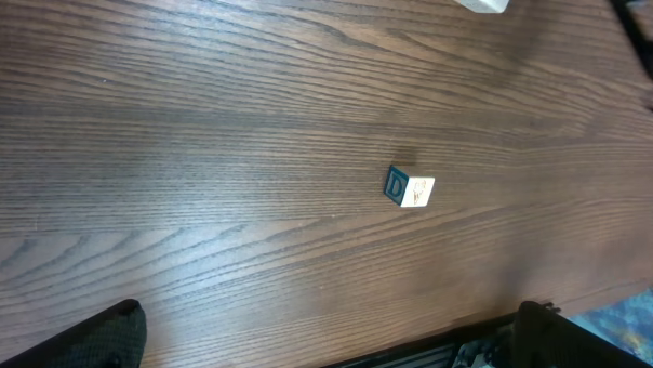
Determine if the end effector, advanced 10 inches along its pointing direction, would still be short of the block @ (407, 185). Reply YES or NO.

NO

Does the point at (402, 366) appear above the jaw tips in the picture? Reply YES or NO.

NO

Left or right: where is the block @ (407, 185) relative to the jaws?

Right

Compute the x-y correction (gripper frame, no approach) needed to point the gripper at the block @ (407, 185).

Right: 2.9 inches / down: 2.2 inches

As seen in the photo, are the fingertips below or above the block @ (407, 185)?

Below

